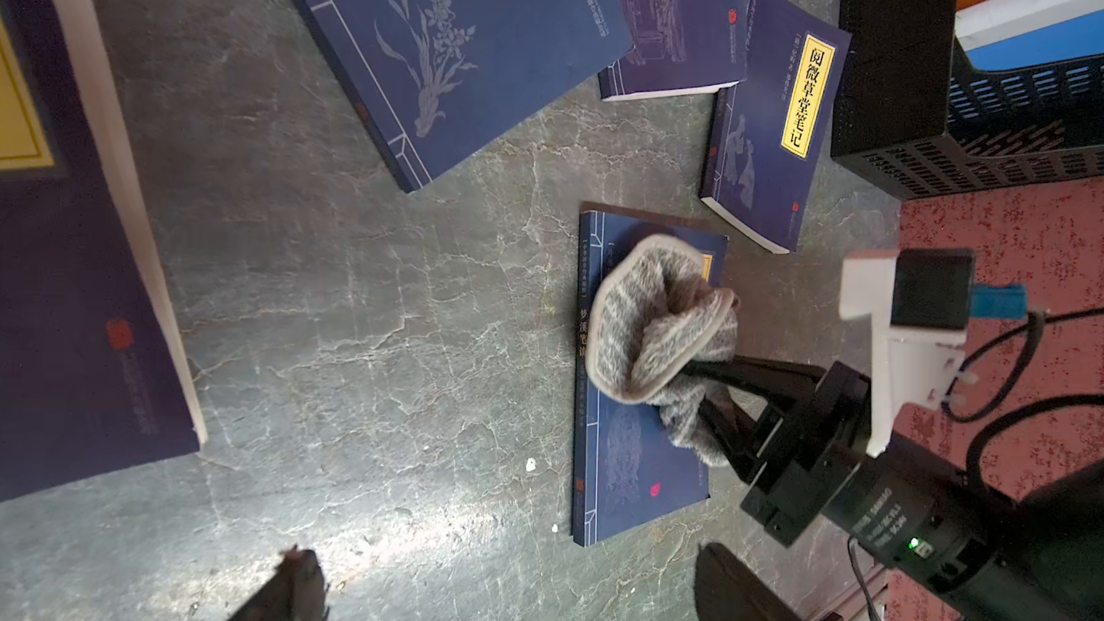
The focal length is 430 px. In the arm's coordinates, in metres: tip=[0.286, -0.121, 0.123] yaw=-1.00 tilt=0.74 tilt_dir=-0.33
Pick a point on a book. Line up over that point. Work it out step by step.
Book: pixel (640, 483)
Where the gripper would land: (358, 442)
Offset right in the image ≈ 0.179 m
Offset up in the image ≈ -0.056 m
Image right, in the arm's axes = (cos(yaw), sin(yaw)) = (cos(-1.00), sin(-1.00)) = (0.540, -0.841)
Image up, in the arm's axes = (-sin(yaw), cos(yaw)) = (0.841, 0.540)
Move = offset right × image right + offset up × image up = 0.179 × (0.540, -0.841) + (-0.056) × (0.841, 0.540) = (0.050, -0.181) m
New position = tip + move = (0.286, -0.121) + (0.050, -0.181) = (0.336, -0.302) m
Length of the move = √(0.050² + (-0.181)²) = 0.188 m
Lined up before moving (within 0.02 m)? 0.188 ≥ 0.02, so no
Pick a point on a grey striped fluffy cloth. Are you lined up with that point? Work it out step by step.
Grey striped fluffy cloth: pixel (649, 328)
Where the gripper would land: (358, 442)
Offset right in the image ≈ 0.157 m
Offset up in the image ≈ 0.042 m
Image right, in the arm's axes = (cos(yaw), sin(yaw)) = (cos(-1.00), sin(-1.00)) = (0.540, -0.841)
Image up, in the arm's axes = (-sin(yaw), cos(yaw)) = (0.841, 0.540)
Move = offset right × image right + offset up × image up = 0.157 × (0.540, -0.841) + 0.042 × (0.841, 0.540) = (0.120, -0.109) m
New position = tip + move = (0.286, -0.121) + (0.120, -0.109) = (0.406, -0.230) m
Length of the move = √(0.120² + (-0.109)²) = 0.162 m
Lined up (within 0.02 m)? 0.162 ≥ 0.02, so no
